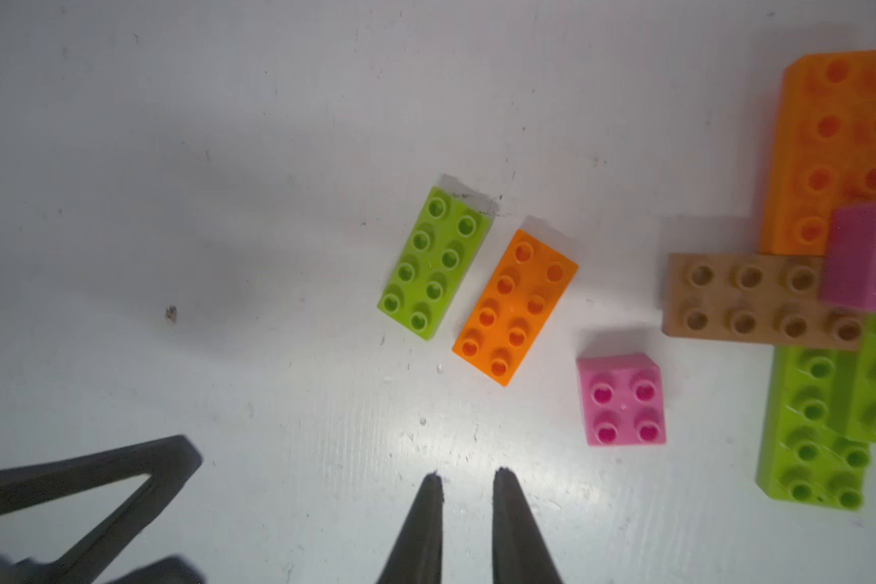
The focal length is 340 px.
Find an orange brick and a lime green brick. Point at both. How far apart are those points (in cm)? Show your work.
Orange brick: pixel (534, 272), depth ~ 15.3 cm
Lime green brick: pixel (449, 230), depth ~ 16.0 cm
Gap in the image plane ~ 4.2 cm
Depth gap = 16.0 - 15.3 = 0.7 cm
Distance = sqrt(gap in the image plane**2 + depth gap**2) = sqrt(4.2**2 + 0.7**2) = 4.3 cm
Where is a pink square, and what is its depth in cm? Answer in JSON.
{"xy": [619, 381], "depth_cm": 14.2}
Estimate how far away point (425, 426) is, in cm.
18.4
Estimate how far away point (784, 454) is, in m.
0.14
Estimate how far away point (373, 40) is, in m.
0.17
